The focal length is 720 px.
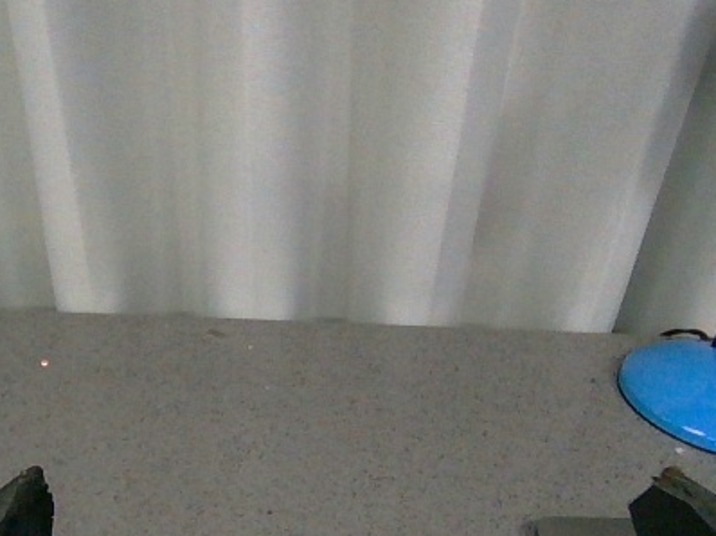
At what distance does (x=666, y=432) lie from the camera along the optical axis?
1.764ft

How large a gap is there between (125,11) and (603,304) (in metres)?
0.458

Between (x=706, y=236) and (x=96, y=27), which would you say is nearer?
(x=96, y=27)

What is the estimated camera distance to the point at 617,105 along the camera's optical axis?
580mm

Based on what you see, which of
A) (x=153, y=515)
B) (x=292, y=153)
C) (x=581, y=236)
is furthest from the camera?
(x=581, y=236)

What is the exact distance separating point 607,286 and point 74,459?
0.456 meters

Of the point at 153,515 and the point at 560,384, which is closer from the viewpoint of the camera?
the point at 153,515

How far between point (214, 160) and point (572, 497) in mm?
356

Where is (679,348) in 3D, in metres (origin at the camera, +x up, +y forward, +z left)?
(-0.066, 0.603, -0.258)

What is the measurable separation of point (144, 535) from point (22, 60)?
34.7cm

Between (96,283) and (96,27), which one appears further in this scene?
(96,283)

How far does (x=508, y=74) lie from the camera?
570 millimetres

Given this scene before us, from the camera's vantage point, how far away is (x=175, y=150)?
57.4 cm

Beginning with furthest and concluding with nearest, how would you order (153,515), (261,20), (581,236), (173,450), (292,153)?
1. (581,236)
2. (292,153)
3. (261,20)
4. (173,450)
5. (153,515)

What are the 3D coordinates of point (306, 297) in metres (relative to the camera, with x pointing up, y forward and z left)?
(-0.027, 0.640, 0.046)

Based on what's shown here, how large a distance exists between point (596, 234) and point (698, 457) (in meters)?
0.197

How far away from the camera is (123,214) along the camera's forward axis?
588 millimetres

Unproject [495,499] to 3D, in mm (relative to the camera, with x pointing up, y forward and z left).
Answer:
(-146, 453, -87)

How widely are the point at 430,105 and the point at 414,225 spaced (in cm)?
9.7

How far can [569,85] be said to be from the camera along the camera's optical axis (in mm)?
591

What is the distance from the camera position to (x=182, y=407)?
1.649ft

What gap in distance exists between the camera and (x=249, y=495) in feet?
1.406

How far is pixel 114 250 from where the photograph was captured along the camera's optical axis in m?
0.593
